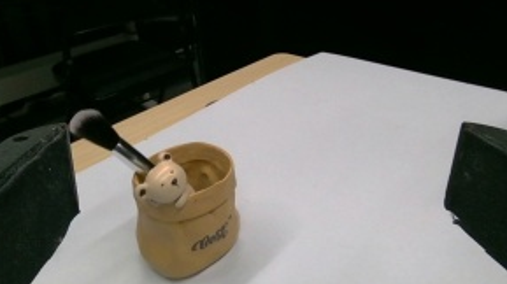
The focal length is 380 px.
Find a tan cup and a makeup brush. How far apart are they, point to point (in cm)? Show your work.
Tan cup: pixel (186, 235), depth ≈ 27.2 cm
Makeup brush: pixel (92, 128), depth ≈ 26.0 cm
Gap in the image plane ≈ 9.9 cm
Depth gap = 27.2 - 26.0 = 1.2 cm
Total distance = √(gap in the image plane² + depth gap²) = √(9.9² + 1.2²) = 10.0 cm
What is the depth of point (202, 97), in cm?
62.0
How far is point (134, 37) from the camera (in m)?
1.721
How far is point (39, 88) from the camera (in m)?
1.584
